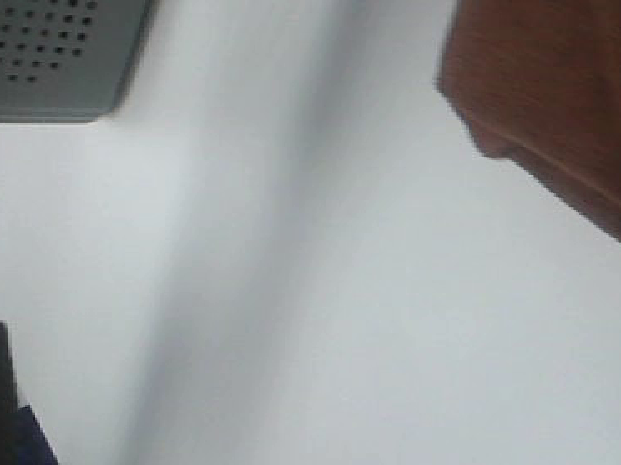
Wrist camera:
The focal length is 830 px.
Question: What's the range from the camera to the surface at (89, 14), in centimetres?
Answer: 38.7

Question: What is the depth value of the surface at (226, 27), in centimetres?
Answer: 36.1

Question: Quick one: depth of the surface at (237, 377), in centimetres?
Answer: 37.4

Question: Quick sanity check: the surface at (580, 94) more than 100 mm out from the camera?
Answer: yes

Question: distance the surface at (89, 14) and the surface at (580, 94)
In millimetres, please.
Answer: 271

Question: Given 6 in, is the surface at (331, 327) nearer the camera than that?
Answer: no

